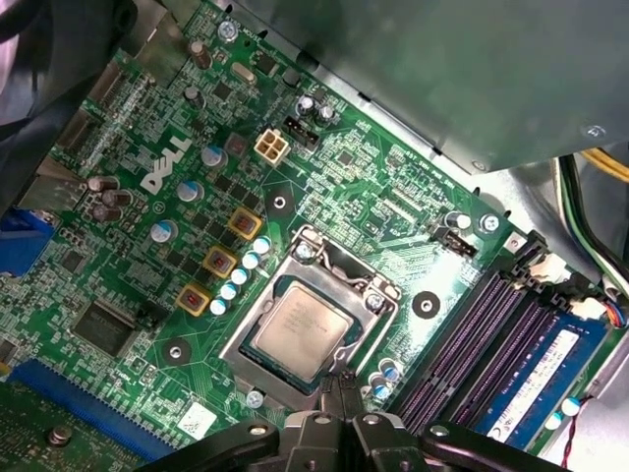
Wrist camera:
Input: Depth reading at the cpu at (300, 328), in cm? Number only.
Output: 15.8
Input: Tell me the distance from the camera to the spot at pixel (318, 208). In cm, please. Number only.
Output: 16.1
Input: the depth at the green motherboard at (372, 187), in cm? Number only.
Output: 16.2
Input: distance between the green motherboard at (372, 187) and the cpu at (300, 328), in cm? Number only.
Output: 6.5
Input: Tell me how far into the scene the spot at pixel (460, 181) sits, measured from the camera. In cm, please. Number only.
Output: 17.1
